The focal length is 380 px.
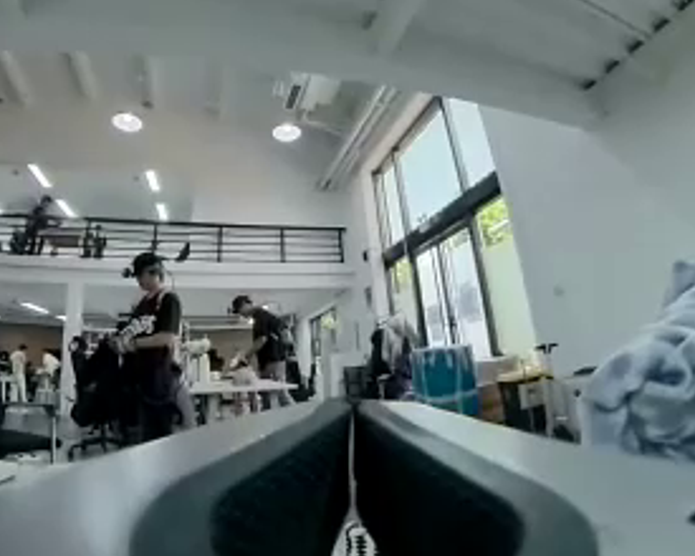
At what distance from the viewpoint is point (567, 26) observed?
1940 mm

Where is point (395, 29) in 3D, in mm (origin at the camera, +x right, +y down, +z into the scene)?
(259, -1316, 1749)

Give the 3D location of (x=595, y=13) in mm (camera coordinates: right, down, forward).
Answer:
(1599, -1621, 1805)

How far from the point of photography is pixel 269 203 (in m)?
7.385

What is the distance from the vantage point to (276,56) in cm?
178.4

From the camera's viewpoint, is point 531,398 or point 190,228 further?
point 190,228

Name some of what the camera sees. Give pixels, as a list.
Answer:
- held cloth (693,377)

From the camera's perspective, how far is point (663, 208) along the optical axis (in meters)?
2.281

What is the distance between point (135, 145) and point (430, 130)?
18.444ft

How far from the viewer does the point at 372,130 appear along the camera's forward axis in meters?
6.372

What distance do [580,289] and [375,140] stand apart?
475.1 centimetres

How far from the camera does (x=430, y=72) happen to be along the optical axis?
2.028 m

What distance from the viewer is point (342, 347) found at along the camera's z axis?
790.1cm

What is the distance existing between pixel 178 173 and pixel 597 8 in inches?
278.94

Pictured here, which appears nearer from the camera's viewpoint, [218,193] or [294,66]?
[294,66]

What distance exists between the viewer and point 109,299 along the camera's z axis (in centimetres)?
676.0

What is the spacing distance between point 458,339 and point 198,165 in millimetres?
5677

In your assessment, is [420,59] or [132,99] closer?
[420,59]
